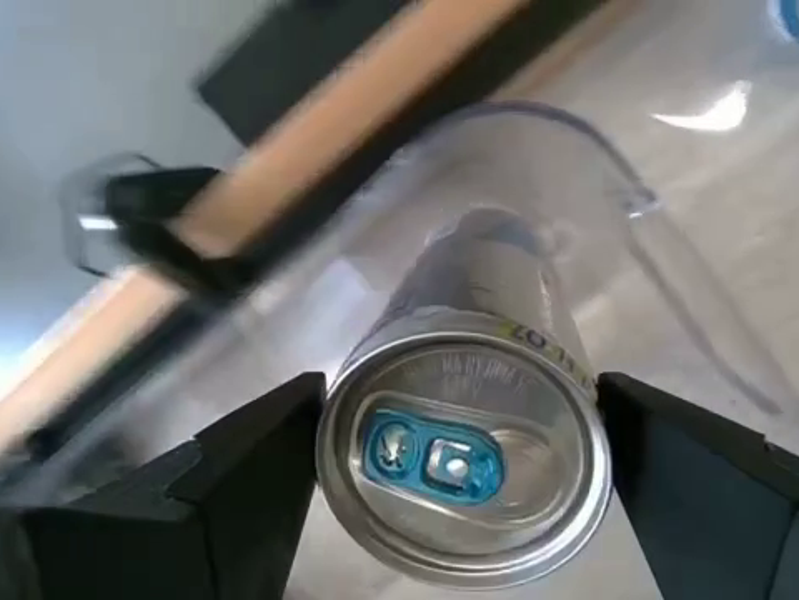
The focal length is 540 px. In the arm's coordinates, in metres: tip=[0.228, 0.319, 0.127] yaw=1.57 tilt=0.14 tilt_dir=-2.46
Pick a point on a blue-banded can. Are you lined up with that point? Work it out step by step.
Blue-banded can: pixel (466, 467)
Where the gripper would land: (470, 399)
Gap right in the image ≈ -0.001 m
Gap up in the image ≈ -0.003 m
Image right, in the arm's axes = (cos(yaw), sin(yaw)) = (cos(1.57), sin(1.57)) = (0.001, 1.000)
Image up, in the arm's axes = (-sin(yaw), cos(yaw)) = (-1.000, 0.001)
Move = gap right × image right + gap up × image up = -0.001 × (0.001, 1.000) + (-0.003) × (-1.000, 0.001) = (0.003, -0.001) m
Target = tip + move = (0.228, 0.319) + (0.003, -0.001) = (0.231, 0.318) m
Length of the move = √(0.003² + (-0.001)²) = 0.003 m
Lined up (within 0.02 m)? 0.003 < 0.02, so yes
